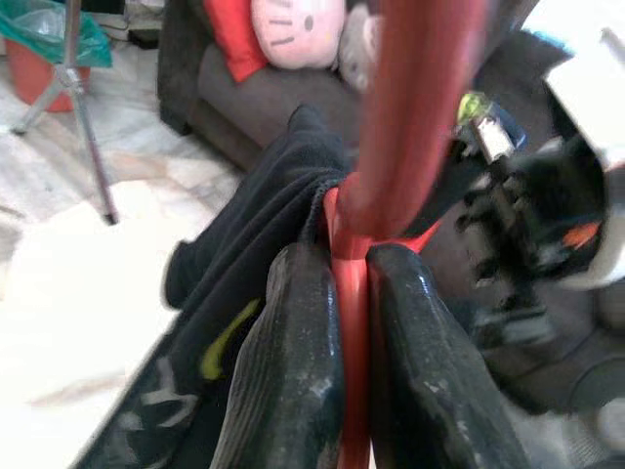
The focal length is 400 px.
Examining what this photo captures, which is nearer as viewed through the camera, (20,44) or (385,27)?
(385,27)

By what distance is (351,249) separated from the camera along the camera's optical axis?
7.6 centimetres

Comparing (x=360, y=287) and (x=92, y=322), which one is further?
(x=92, y=322)

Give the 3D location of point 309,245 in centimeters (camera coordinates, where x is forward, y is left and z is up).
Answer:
(8.0, 0.1, -0.3)

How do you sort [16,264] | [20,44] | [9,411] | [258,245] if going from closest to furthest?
[258,245], [9,411], [16,264], [20,44]

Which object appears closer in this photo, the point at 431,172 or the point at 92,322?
the point at 431,172

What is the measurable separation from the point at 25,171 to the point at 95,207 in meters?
0.201

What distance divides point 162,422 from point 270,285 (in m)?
0.110

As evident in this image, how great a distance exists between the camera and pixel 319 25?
3.928 ft

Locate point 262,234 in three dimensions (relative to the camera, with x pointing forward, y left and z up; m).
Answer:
(0.120, 0.016, -0.001)

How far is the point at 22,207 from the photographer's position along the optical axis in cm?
98.4

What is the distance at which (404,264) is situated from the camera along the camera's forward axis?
75mm

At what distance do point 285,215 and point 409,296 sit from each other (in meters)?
0.056

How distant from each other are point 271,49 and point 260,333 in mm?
1224

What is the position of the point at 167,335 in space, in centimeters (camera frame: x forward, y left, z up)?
(15.8, 5.9, -4.2)

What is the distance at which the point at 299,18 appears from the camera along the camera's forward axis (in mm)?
1134

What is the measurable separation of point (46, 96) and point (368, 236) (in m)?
1.196

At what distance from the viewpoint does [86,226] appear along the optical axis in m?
1.024

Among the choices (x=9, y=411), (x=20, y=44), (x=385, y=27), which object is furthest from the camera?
(x=20, y=44)

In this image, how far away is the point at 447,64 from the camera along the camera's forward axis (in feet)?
0.199

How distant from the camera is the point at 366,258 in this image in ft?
0.264

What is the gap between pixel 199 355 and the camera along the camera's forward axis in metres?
0.138

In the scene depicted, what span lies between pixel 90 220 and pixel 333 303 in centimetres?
114.4
